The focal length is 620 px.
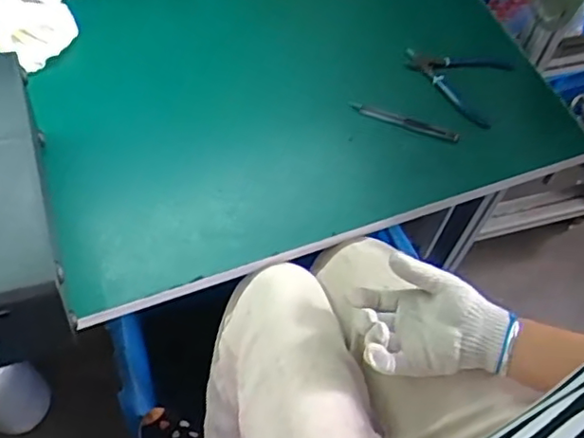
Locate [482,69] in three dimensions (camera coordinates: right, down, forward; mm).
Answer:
(259, -203, 848)

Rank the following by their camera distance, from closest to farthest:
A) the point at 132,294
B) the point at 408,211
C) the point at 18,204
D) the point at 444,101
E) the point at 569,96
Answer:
1. the point at 18,204
2. the point at 132,294
3. the point at 408,211
4. the point at 444,101
5. the point at 569,96

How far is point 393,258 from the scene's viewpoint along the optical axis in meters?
0.63

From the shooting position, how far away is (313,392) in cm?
60.2

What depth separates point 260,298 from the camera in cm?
66.7

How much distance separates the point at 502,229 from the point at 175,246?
954 mm

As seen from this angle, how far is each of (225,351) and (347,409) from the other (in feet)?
0.49

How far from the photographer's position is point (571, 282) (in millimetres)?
1544

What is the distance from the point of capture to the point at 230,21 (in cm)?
105.4

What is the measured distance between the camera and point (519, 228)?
1.43 metres

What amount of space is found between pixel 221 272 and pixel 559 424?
0.41 meters

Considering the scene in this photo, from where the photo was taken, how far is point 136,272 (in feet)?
2.17

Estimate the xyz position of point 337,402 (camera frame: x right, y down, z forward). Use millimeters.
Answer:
(45, 179, 609)

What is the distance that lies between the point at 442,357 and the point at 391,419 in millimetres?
107

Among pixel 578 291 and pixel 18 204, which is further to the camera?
pixel 578 291

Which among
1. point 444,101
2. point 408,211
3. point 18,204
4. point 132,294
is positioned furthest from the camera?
point 444,101

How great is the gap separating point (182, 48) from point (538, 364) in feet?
2.51

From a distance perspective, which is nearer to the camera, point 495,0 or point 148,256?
point 148,256

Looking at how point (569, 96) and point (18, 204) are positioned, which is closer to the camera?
point (18, 204)

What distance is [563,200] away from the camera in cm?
142.8

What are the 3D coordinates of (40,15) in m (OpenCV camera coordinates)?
(-0.338, -0.273, 0.837)

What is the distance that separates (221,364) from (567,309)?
113.8cm

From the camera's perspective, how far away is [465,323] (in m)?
0.61
